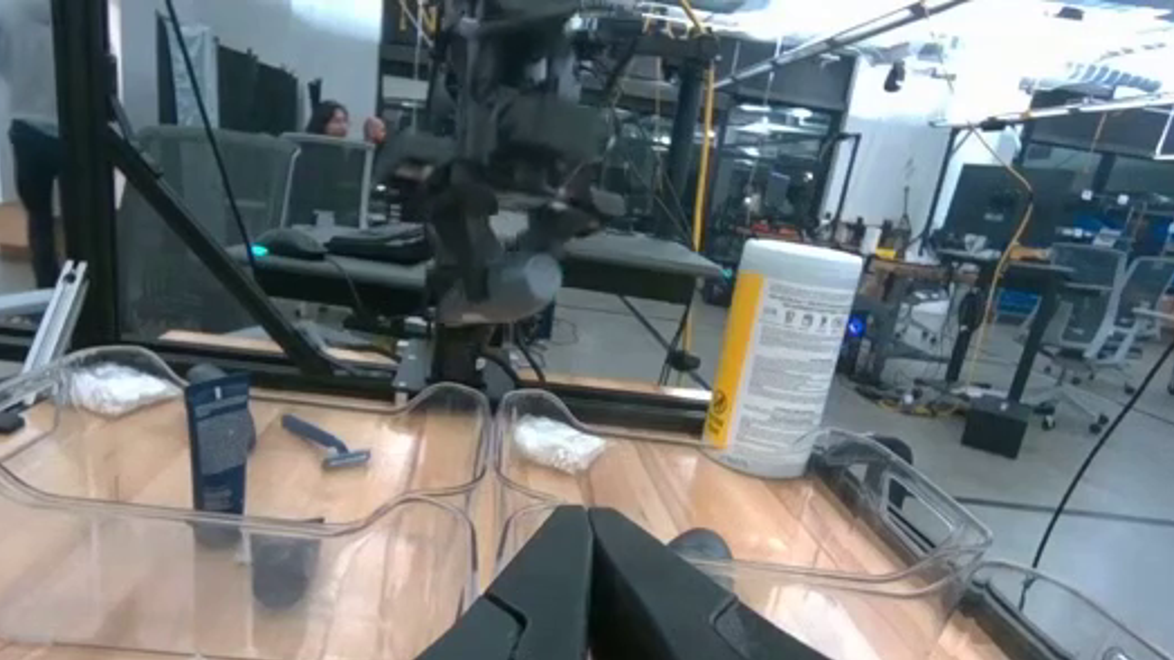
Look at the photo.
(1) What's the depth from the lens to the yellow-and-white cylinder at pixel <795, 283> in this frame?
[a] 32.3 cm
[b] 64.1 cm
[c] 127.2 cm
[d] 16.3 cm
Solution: [b] 64.1 cm
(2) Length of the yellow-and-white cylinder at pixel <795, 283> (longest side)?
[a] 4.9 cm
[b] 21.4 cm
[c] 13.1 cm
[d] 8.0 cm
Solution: [b] 21.4 cm
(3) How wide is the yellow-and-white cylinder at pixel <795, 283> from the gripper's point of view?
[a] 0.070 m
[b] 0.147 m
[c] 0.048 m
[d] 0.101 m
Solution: [d] 0.101 m
